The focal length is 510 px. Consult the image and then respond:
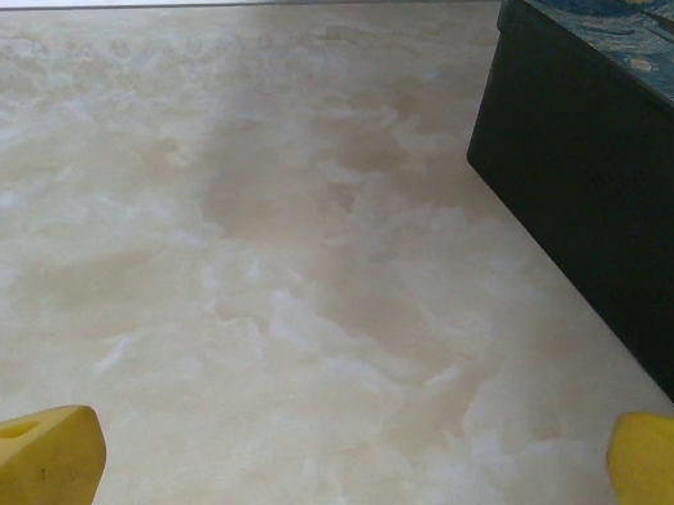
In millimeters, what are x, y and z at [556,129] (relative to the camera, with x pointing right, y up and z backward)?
(89, 50, -202)

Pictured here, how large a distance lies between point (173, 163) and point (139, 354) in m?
0.11

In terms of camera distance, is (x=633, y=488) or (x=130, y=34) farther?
(x=130, y=34)

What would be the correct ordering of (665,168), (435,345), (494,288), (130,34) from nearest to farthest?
(665,168) < (435,345) < (494,288) < (130,34)

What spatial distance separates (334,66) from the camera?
0.34 metres

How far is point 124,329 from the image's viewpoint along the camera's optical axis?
0.19 meters

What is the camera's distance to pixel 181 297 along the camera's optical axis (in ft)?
0.66

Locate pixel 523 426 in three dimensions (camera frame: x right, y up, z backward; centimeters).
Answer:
(6.3, -5.9, -17.0)

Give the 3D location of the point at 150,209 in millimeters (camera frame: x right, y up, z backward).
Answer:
(-85, 20, -235)

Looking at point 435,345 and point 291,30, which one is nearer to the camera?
point 435,345

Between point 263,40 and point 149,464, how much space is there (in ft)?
0.96

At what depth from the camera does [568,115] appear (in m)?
0.19

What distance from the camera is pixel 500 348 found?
192mm

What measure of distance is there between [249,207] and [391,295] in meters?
0.08

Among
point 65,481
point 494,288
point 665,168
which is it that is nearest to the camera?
point 65,481

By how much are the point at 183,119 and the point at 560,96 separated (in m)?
0.20

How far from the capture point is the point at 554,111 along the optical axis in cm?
20.1

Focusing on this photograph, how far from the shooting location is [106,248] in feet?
0.71

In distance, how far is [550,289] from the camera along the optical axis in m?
0.21

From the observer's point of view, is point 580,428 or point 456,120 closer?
point 580,428

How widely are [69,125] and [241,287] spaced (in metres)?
0.15

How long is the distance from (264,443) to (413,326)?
0.231 ft

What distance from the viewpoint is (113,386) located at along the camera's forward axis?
17.5 cm
